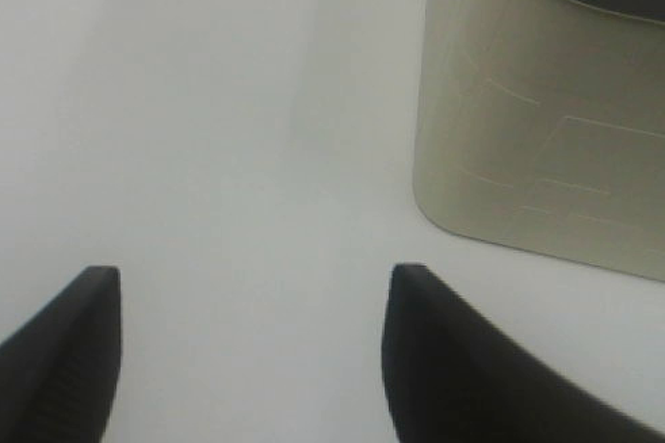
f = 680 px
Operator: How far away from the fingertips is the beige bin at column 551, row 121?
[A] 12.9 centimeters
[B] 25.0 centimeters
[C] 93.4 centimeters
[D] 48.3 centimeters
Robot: [B] 25.0 centimeters
